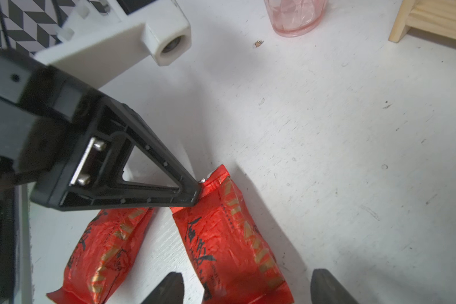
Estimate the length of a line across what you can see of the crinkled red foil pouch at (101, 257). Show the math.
Actual size ≈ 4.6 cm
Opposite edges: (77, 243), (127, 272)
Size in the image = √((127 − 77)² + (272 − 243)²) = 58 px
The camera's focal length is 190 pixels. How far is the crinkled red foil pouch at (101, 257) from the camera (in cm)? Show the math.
Depth = focal length × actual size ÷ size in the image = 190 × 4.6 ÷ 58 = 15.1 cm
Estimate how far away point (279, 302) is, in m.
0.108
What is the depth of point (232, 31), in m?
0.228
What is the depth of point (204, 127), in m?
0.187
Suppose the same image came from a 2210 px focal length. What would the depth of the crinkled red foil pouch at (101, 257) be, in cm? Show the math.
Depth = focal length × actual size ÷ size in the image = 2210 × 4.6 ÷ 58 = 175.3 cm
